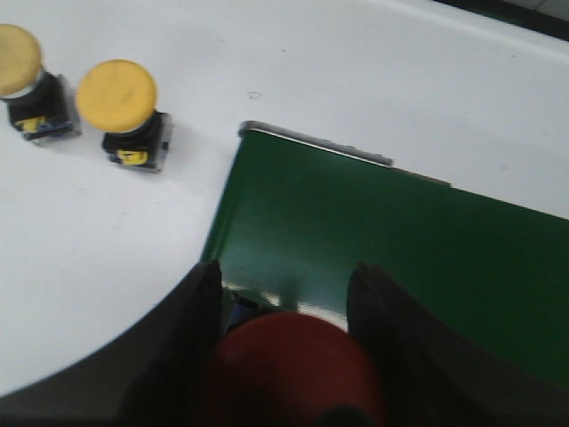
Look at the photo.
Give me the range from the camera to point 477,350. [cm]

8.0 cm.

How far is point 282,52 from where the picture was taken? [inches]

12.3 in.

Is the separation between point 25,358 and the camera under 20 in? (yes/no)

Yes.

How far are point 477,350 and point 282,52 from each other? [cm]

26.8 cm.

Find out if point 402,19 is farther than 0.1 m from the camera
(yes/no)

Yes.

